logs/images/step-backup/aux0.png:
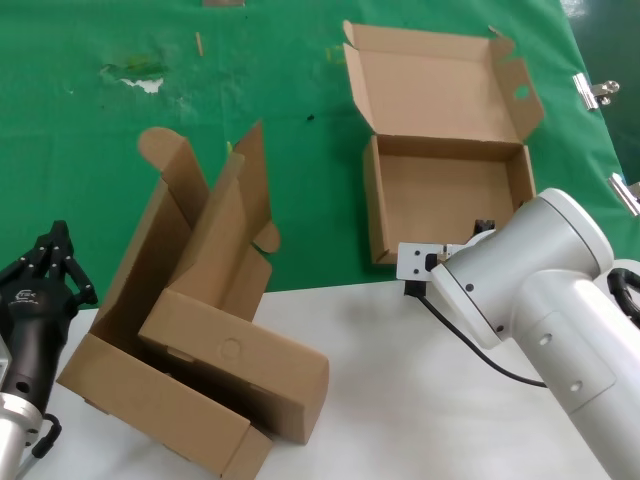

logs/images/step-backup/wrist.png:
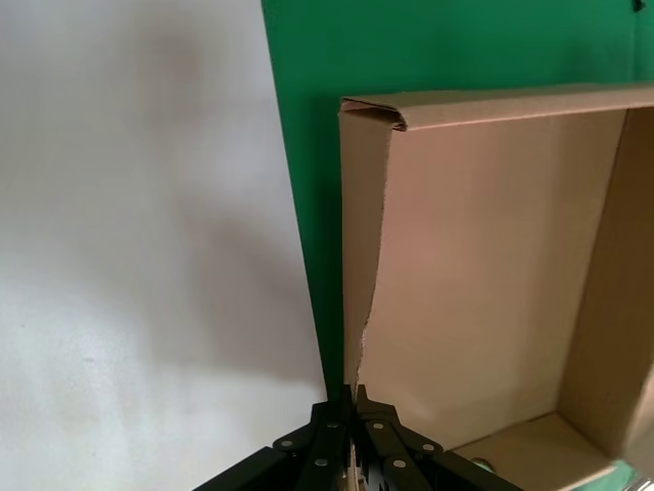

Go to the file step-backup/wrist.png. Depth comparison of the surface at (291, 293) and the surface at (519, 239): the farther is the surface at (519, 239).
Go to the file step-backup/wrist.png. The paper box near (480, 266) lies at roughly 238 mm from the camera.
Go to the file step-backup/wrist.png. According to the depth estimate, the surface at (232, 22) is 172 mm from the camera.
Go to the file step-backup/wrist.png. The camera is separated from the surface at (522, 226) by 241 mm.
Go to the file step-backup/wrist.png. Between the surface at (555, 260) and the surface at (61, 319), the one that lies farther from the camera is the surface at (555, 260).
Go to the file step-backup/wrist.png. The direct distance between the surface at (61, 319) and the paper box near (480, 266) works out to 216 mm.
